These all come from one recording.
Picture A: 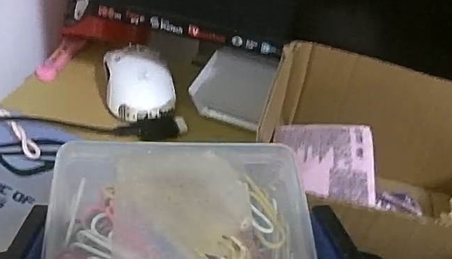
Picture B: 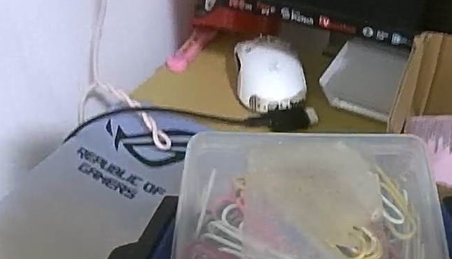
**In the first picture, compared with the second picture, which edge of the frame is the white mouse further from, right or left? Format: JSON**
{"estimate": "right"}

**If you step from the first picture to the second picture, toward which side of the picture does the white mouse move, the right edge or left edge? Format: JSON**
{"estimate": "right edge"}

